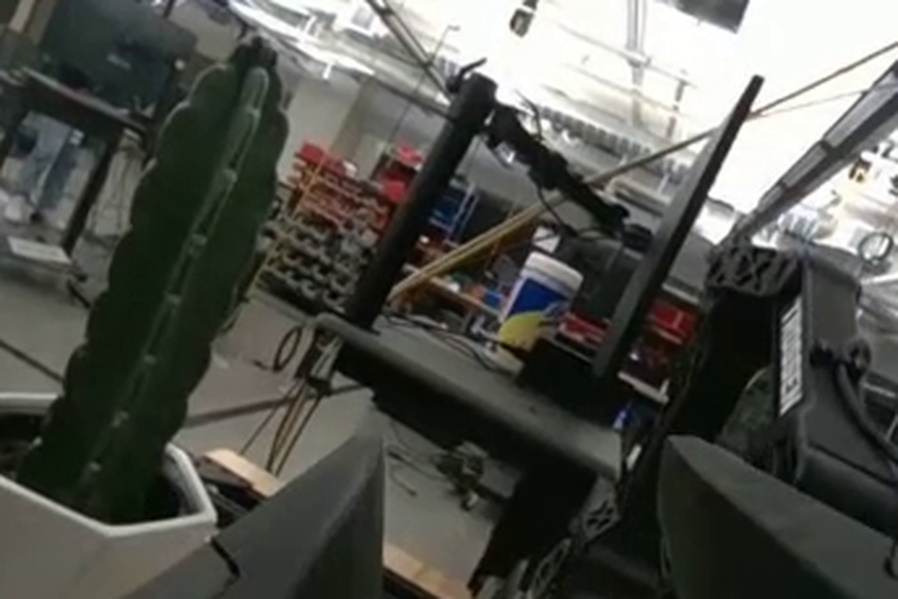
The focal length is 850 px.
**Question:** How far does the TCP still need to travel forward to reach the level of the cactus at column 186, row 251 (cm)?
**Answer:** 28.4

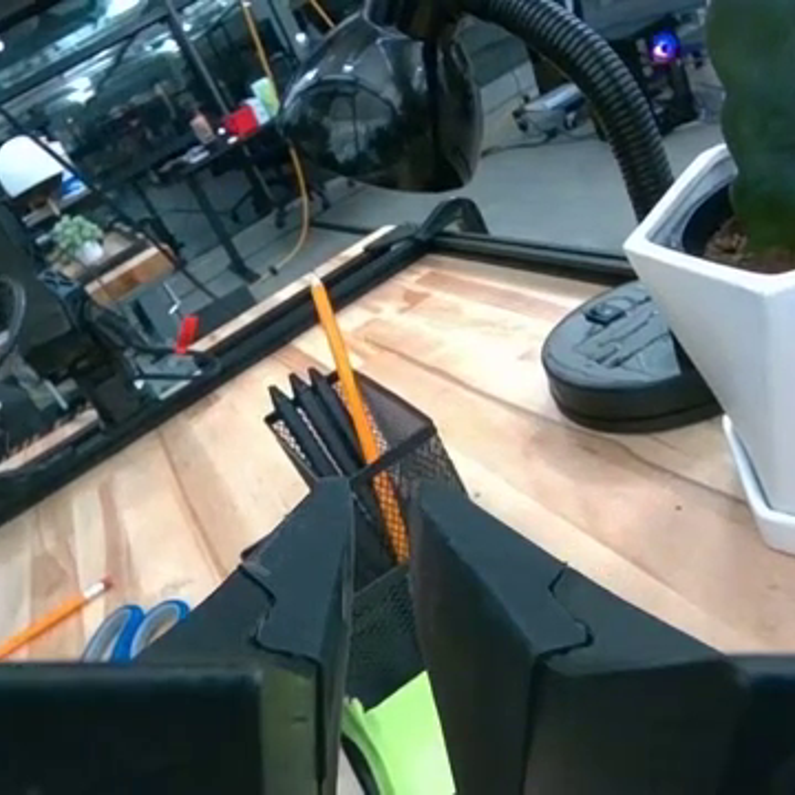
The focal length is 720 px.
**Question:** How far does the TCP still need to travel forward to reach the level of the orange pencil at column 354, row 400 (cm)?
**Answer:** 24.5

